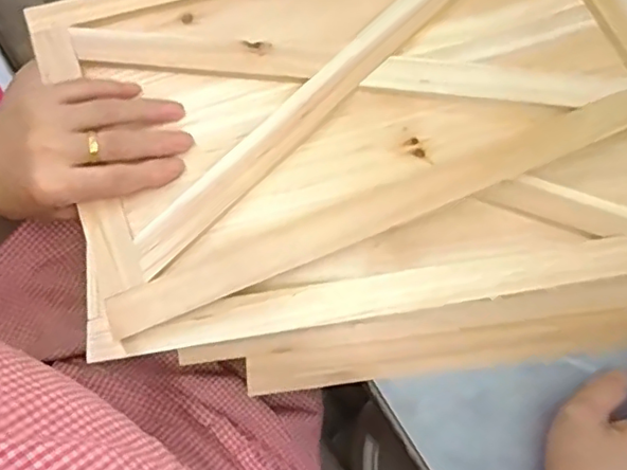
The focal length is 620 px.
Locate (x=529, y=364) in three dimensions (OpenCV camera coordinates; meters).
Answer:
(0.152, 0.091, 0.468)

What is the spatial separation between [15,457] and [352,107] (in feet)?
1.009

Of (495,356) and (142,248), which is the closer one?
(142,248)

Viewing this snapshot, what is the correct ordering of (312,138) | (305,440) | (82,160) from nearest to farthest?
(82,160)
(312,138)
(305,440)

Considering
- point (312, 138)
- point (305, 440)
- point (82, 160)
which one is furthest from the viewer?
point (305, 440)

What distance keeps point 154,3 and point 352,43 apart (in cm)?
15.2

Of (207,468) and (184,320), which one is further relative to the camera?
(207,468)

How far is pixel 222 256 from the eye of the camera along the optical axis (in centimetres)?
40.3

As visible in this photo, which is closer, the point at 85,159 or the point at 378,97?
the point at 85,159

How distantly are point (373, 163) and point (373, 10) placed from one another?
0.408 feet

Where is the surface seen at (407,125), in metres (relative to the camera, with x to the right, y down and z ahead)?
(0.065, -0.078, 0.441)

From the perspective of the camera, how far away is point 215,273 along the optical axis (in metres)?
0.393

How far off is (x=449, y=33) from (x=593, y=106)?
0.370 ft

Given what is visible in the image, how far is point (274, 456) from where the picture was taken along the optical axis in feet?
1.689

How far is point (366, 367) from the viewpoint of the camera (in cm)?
45.1

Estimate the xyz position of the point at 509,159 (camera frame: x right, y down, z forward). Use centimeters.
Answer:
(13.2, -5.2, 43.3)

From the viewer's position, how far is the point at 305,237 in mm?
405

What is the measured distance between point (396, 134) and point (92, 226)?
0.217m

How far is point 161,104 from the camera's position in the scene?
421 mm

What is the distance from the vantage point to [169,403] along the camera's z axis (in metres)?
0.493

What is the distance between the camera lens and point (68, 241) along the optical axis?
0.493 m

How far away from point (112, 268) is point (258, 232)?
3.82 inches

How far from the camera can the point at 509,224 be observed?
0.442 m
